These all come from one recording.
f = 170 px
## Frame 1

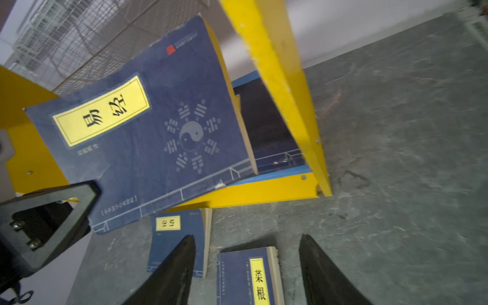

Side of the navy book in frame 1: left.
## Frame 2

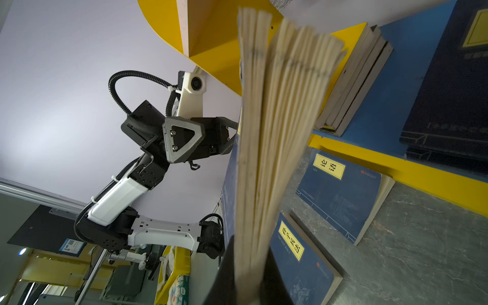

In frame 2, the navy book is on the right.
